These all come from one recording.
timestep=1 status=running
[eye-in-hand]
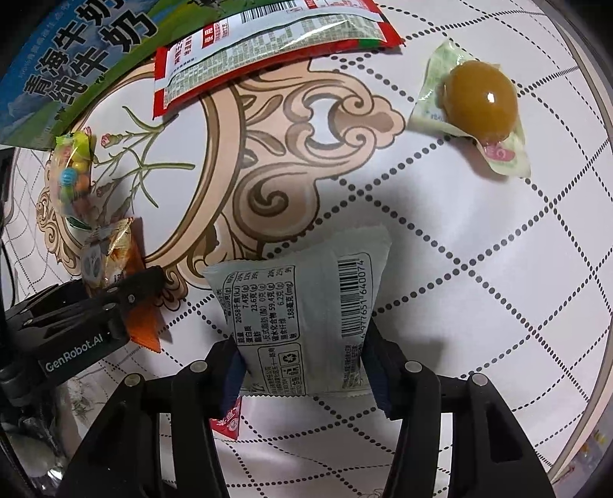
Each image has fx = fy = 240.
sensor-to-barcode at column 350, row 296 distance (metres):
0.09
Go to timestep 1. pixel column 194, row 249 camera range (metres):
0.13
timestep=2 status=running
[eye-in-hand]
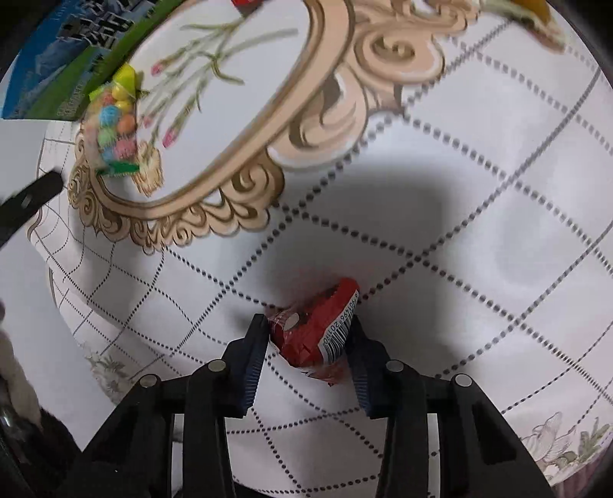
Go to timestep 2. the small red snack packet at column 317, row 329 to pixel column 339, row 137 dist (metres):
0.09
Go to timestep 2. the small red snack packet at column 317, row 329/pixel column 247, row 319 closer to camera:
small red snack packet at column 317, row 329
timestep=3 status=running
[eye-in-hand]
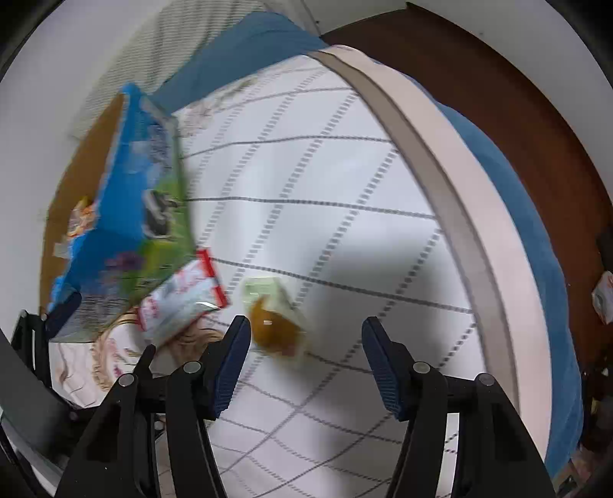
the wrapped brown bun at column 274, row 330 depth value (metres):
0.17
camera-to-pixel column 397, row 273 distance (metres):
0.14
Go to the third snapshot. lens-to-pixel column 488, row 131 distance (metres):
0.73
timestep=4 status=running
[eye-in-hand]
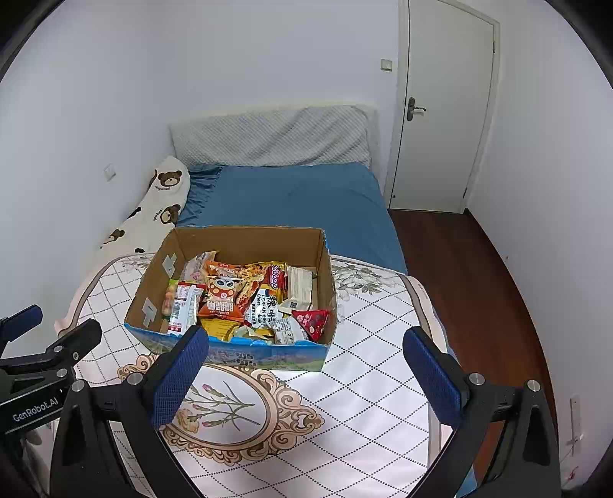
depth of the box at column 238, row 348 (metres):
0.30
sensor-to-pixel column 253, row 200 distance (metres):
1.28
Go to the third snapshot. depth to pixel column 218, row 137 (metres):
0.22
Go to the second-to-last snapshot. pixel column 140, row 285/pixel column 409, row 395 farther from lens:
pixel column 140, row 285
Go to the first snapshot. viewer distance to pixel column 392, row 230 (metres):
0.10
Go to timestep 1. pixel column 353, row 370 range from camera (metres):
0.10
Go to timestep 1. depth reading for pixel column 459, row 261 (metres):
0.09
